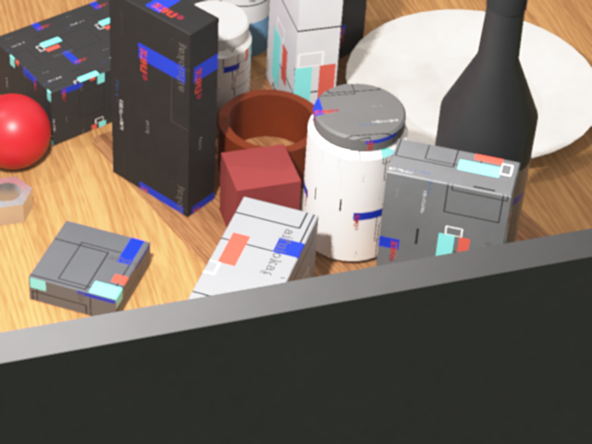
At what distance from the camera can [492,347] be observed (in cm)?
88.1

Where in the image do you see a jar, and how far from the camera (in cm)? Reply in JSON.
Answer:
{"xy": [351, 166], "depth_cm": 136.8}

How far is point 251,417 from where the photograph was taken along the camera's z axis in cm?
85.8

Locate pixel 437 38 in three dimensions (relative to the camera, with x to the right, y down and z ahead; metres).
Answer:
(0.140, -0.182, 1.681)

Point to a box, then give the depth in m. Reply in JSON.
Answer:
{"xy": [165, 99], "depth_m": 1.412}

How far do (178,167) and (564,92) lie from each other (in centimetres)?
40.7

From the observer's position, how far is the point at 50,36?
1.56 meters

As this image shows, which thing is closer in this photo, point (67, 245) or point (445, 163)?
point (445, 163)

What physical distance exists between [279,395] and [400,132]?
0.55 m

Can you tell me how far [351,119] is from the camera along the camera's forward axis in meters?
1.37

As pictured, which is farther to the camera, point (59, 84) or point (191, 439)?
point (59, 84)

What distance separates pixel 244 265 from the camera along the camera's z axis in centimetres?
132.5

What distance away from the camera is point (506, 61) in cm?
125.5

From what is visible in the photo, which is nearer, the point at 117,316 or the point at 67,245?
the point at 117,316

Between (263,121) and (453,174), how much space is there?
1.126 feet

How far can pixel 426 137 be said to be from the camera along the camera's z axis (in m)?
1.57

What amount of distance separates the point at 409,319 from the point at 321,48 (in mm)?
707

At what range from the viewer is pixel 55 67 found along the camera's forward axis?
1.53 meters

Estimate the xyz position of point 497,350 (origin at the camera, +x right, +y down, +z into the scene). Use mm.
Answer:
(105, 67, 883)
